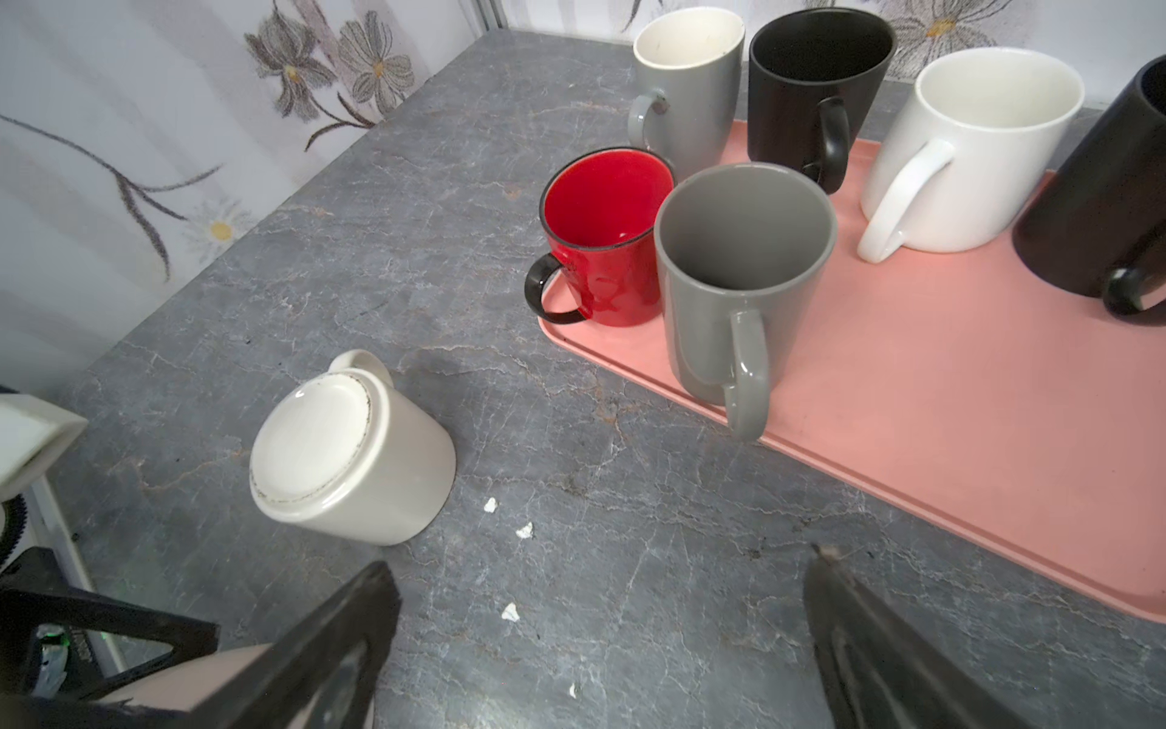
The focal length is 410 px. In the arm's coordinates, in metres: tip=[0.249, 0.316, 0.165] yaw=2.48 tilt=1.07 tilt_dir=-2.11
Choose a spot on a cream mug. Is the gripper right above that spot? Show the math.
Cream mug: pixel (340, 454)
Going straight down, the gripper lands at: (657, 617)
Error right in the image ≈ -0.150 m
Error up in the image ≈ 0.067 m
Image right, in the arm's axes = (cos(yaw), sin(yaw)) = (cos(2.48), sin(2.48)) = (-0.789, 0.614)
Image up, in the arm's axes = (-sin(yaw), cos(yaw)) = (-0.614, -0.789)
Move = error right × image right + error up × image up = -0.150 × (-0.789, 0.614) + 0.067 × (-0.614, -0.789) = (0.077, -0.145) m
Goal = tip + move = (0.249, 0.316) + (0.077, -0.145) = (0.326, 0.171) m
Distance to move = √(0.077² + (-0.145)²) = 0.164 m
Lined up (within 0.02 m)? 0.164 ≥ 0.02, so no
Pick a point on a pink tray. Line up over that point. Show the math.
Pink tray: pixel (946, 442)
Going straight down, the gripper lands at: (657, 617)
Error right in the image ≈ 0.170 m
Error up in the image ≈ 0.076 m
Image right, in the arm's axes = (cos(yaw), sin(yaw)) = (cos(2.48), sin(2.48)) = (-0.789, 0.614)
Image up, in the arm's axes = (-sin(yaw), cos(yaw)) = (-0.614, -0.789)
Move = error right × image right + error up × image up = 0.170 × (-0.789, 0.614) + 0.076 × (-0.614, -0.789) = (-0.181, 0.044) m
Goal = tip + move = (0.249, 0.316) + (-0.181, 0.044) = (0.068, 0.360) m
Distance to move = √((-0.181)² + 0.044²) = 0.186 m
Lined up already (within 0.02 m)? 0.186 ≥ 0.02, so no
